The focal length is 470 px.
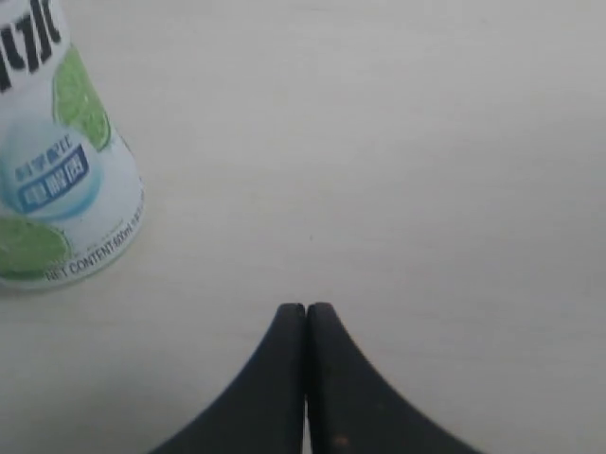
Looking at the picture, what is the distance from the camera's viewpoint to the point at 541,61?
0.974 ft

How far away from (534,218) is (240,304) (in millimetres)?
140

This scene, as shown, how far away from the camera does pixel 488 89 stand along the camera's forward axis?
0.910 feet

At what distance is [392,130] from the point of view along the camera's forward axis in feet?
0.83

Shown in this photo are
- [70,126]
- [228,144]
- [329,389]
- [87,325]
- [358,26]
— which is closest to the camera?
[329,389]

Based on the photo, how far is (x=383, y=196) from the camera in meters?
0.22

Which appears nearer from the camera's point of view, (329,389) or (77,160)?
(329,389)

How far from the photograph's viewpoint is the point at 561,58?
30.1 cm

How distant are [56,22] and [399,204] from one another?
15.3 centimetres

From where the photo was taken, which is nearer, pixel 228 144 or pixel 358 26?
pixel 228 144

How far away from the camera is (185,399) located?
162 millimetres

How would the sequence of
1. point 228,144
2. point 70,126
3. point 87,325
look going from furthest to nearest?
1. point 228,144
2. point 87,325
3. point 70,126

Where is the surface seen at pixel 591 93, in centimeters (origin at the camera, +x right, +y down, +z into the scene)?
(17.1, -6.9, 27.9)

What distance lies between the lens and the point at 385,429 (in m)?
0.06

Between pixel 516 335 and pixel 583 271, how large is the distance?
0.05 metres

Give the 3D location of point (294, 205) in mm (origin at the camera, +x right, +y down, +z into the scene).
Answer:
(-4, -2, 217)

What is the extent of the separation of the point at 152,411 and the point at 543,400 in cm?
13.6

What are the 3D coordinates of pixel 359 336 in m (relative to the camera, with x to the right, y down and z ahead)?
(0.022, 0.048, 0.179)

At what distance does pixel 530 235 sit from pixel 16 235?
20.3 cm

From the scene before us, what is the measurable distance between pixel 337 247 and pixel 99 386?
10.5 cm

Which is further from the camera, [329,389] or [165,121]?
[165,121]

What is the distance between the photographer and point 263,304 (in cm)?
18.6

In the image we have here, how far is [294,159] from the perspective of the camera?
236 mm
